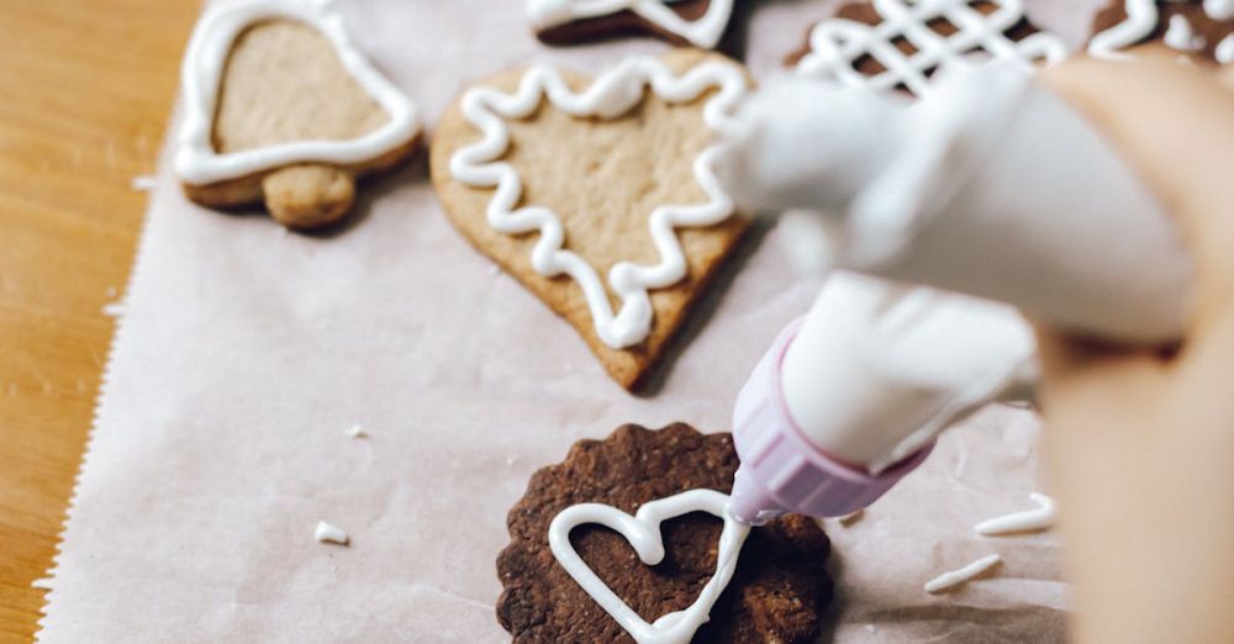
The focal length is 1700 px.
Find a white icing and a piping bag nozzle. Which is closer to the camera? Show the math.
White icing: pixel (549, 225), depth ≈ 41.3 cm
Piping bag nozzle: pixel (792, 455), depth ≈ 29.3 cm
Compare the depths: 29.3 < 41.3
Closer to the camera: piping bag nozzle
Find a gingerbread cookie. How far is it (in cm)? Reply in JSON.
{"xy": [599, 193], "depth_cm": 42.2}
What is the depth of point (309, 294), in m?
0.412
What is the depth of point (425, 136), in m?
0.441
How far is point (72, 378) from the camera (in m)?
0.401
